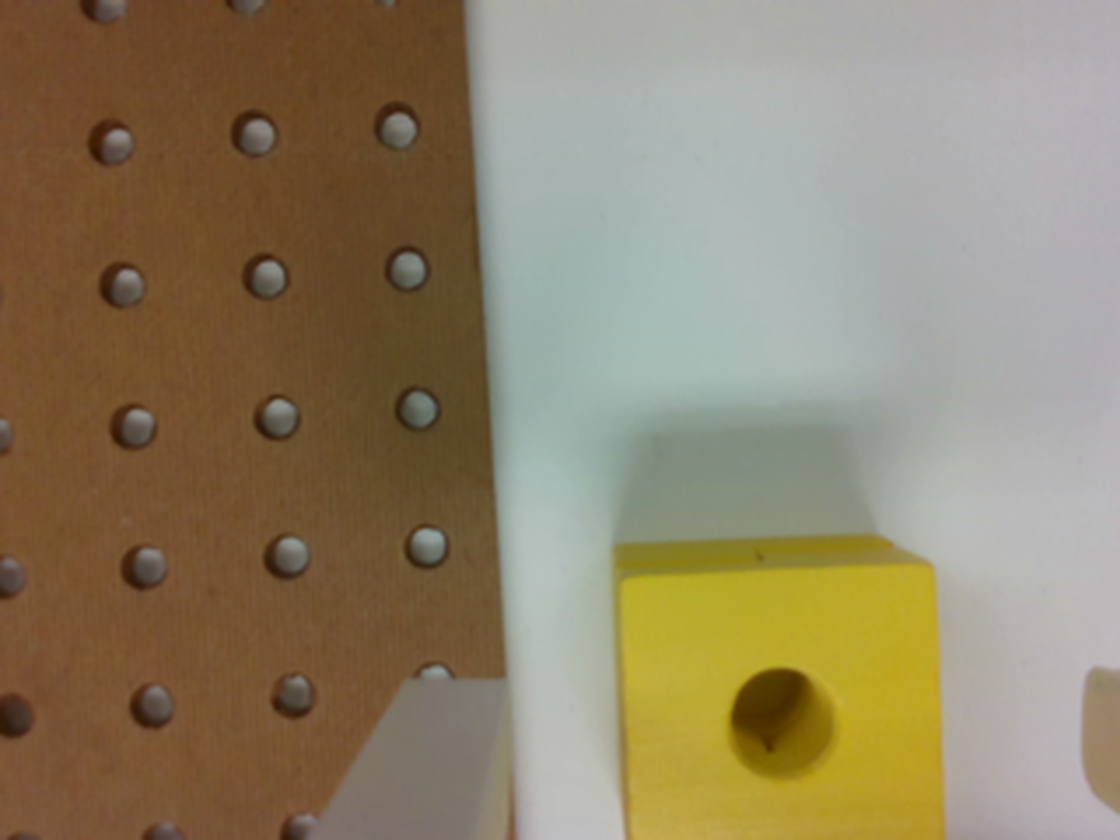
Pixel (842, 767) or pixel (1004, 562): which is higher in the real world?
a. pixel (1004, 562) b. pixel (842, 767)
b. pixel (842, 767)
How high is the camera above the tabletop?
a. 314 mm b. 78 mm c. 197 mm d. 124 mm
c. 197 mm
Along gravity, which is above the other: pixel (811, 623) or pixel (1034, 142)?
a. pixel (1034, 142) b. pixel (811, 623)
b. pixel (811, 623)
